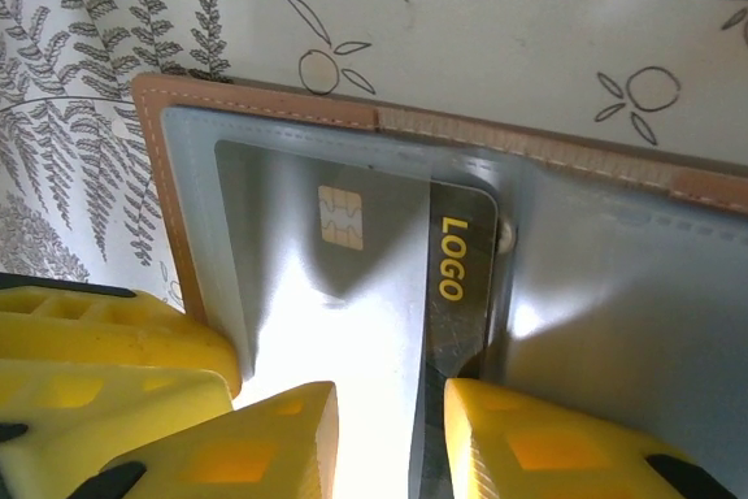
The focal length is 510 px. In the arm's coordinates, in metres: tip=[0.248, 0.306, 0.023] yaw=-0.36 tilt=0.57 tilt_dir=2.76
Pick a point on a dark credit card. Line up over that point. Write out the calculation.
Dark credit card: pixel (360, 238)
Going straight down, the gripper lands at: (413, 381)
Offset right in the picture ≈ -0.010 m
Offset up in the picture ≈ 0.029 m
Picture right, in the arm's axes = (cos(yaw), sin(yaw)) = (cos(-0.36), sin(-0.36)) = (0.936, -0.352)
Picture up, in the arm's axes = (-sin(yaw), cos(yaw)) = (0.352, 0.936)
Move = offset right · picture right + offset up · picture up = -0.010 · (0.936, -0.352) + 0.029 · (0.352, 0.936) = (0.001, 0.031) m
New position = tip + move = (0.248, 0.306) + (0.001, 0.031) = (0.249, 0.337) m
Length of the move = √(0.001² + 0.031²) = 0.031 m
Already lined up (within 0.02 m)? 0.031 ≥ 0.02, so no
